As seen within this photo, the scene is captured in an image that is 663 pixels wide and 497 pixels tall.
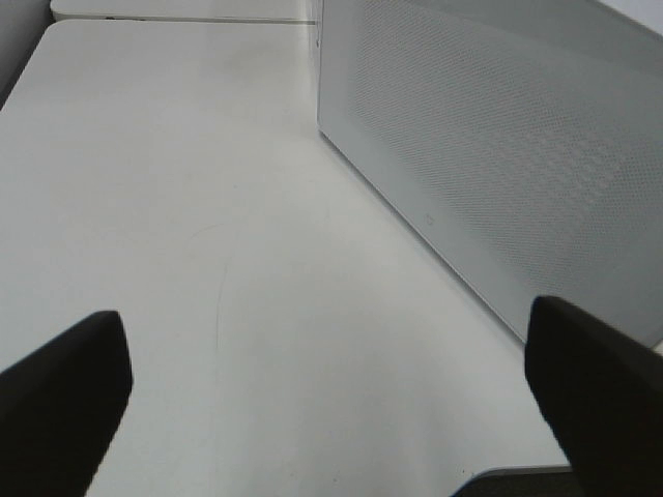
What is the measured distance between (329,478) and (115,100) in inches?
17.70

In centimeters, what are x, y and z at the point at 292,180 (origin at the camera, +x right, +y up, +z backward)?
(-3.6, 4.5, -50.5)

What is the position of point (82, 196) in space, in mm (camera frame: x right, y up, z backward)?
(-228, 27, -476)

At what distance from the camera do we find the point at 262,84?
0.602 metres

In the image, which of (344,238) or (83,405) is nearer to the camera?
(83,405)

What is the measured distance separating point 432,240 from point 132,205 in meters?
0.275

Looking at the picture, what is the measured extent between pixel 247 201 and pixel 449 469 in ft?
0.922

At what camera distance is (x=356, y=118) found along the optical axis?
462mm

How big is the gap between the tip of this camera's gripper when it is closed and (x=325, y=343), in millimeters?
281

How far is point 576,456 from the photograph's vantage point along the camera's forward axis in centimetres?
10.4

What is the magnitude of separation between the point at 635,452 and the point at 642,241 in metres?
0.221

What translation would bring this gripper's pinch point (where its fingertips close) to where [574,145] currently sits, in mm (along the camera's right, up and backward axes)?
(135, 76, -162)

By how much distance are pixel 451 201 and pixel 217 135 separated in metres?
0.269

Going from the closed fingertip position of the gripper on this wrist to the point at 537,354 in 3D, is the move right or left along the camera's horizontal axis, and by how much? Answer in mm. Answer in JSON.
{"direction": "right", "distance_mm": 47}

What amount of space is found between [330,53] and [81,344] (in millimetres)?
399

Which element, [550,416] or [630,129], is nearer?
[550,416]

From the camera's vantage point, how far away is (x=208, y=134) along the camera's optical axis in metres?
0.541

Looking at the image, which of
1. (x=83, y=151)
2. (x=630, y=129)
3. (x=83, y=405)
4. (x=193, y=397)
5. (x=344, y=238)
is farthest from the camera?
(x=83, y=151)

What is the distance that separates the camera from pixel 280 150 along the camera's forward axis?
1.742 feet

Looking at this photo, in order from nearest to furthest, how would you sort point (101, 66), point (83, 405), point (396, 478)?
1. point (83, 405)
2. point (396, 478)
3. point (101, 66)

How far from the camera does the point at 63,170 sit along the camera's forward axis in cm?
49.6

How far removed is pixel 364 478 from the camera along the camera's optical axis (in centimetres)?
33.5

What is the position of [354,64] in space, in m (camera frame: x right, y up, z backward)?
(0.021, 0.135, -0.431)

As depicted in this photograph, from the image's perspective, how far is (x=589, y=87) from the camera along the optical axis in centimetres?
26.1

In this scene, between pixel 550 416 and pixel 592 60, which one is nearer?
pixel 550 416

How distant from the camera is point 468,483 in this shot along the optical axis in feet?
1.111

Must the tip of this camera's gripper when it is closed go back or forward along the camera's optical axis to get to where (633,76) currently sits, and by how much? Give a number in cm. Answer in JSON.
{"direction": "forward", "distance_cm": 11.9}
